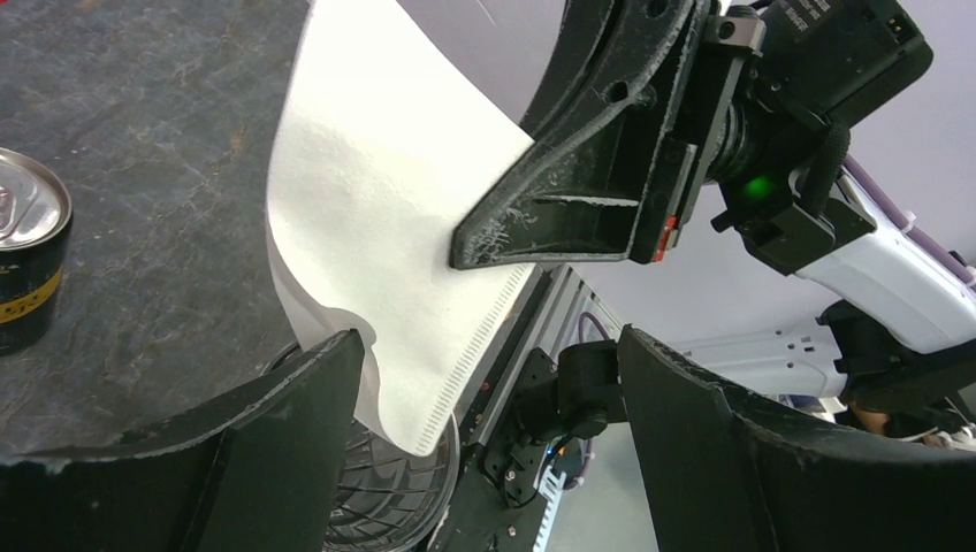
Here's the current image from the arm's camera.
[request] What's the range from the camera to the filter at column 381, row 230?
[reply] about 155 mm
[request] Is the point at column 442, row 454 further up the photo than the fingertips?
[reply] no
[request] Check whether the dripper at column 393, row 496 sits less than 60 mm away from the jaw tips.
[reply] no
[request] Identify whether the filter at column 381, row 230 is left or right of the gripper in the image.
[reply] left
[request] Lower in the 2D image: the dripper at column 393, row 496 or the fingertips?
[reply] the dripper at column 393, row 496
